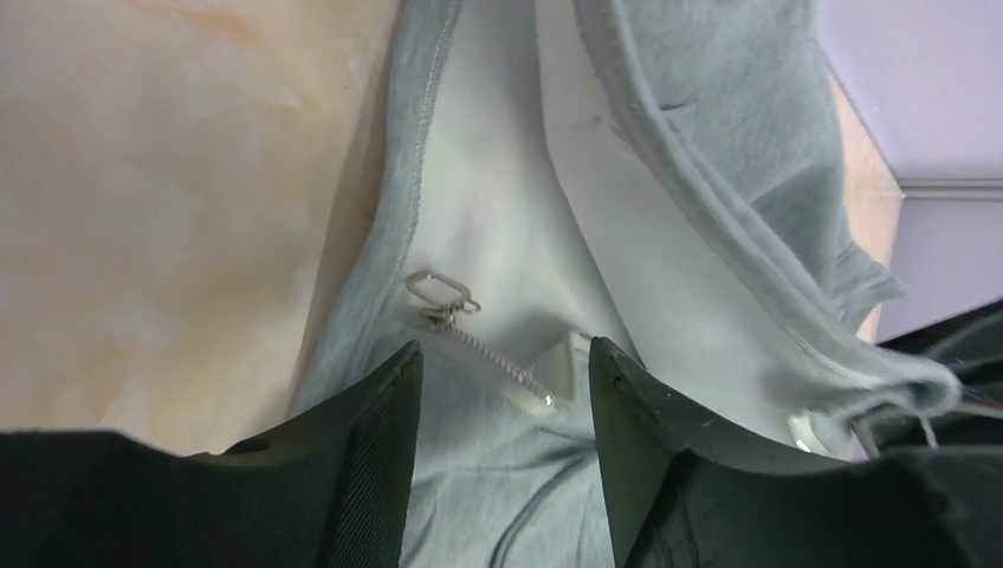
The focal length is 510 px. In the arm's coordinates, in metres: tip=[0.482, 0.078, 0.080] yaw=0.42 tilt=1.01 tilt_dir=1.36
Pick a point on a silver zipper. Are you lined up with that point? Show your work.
Silver zipper: pixel (440, 316)
Spot straight below the gripper: (400, 321)
Error right in the image ≈ 0.012 m
Error up in the image ≈ 0.002 m
Image right, in the arm's axes = (cos(yaw), sin(yaw)) = (cos(0.42), sin(0.42)) = (0.913, 0.408)
Image up, in the arm's axes = (-sin(yaw), cos(yaw)) = (-0.408, 0.913)
Move = error right * image right + error up * image up = 0.012 * (0.913, 0.408) + 0.002 * (-0.408, 0.913) = (0.010, 0.007) m
Goal = tip + move = (0.482, 0.078) + (0.010, 0.007) = (0.492, 0.085) m
Length of the move = sqrt(0.010^2 + 0.007^2) = 0.012 m
Lined up (within 0.02 m)? 0.012 < 0.02, so yes
